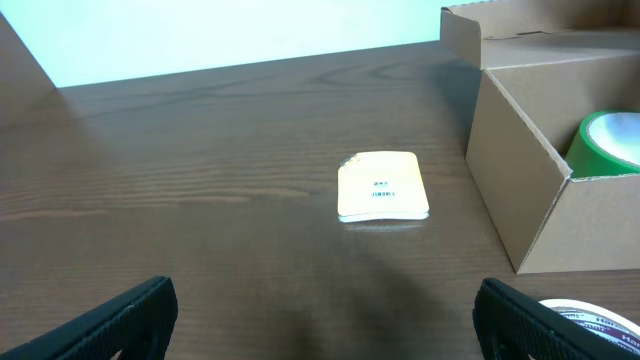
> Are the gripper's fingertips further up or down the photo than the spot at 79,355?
In the photo, the gripper's fingertips appear further up.
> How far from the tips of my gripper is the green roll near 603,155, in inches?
The green roll near 603,155 is 10.6 inches away.
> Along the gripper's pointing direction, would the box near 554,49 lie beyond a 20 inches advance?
No
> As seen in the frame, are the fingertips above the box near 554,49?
No.
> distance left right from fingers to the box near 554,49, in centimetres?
Estimate: 21.5 centimetres to the right.
